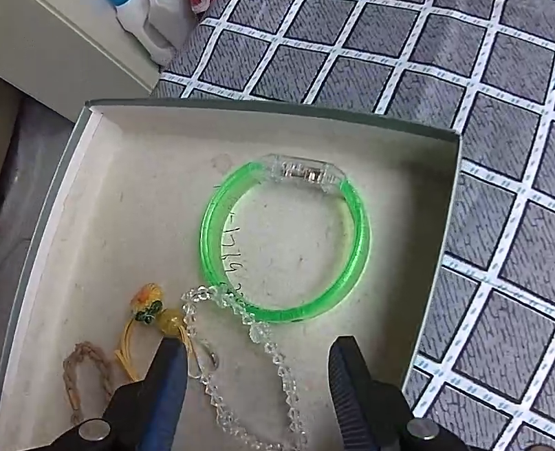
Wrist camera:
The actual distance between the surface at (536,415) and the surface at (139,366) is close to 19.1 centimeters.
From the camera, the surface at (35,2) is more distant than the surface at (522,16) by 48.0 centimeters.
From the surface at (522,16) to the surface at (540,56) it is 2.8 centimeters.
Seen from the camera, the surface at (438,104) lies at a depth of 18.9 centimeters.
